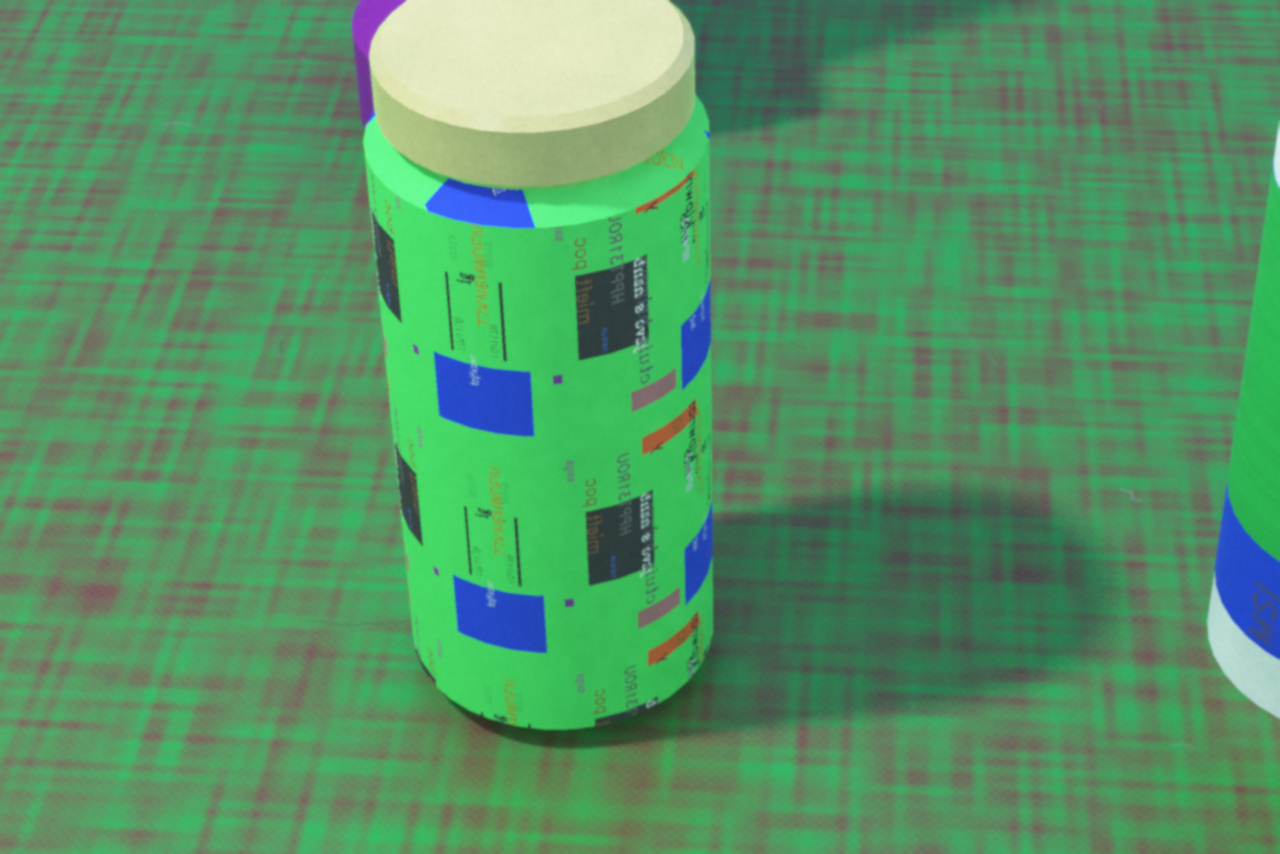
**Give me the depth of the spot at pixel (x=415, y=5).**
496 mm

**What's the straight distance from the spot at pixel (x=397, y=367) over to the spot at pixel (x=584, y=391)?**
40 mm

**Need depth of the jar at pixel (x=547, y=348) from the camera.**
490 mm

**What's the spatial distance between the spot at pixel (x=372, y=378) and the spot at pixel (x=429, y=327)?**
160 mm

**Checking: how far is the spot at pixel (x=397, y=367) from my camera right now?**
513 mm

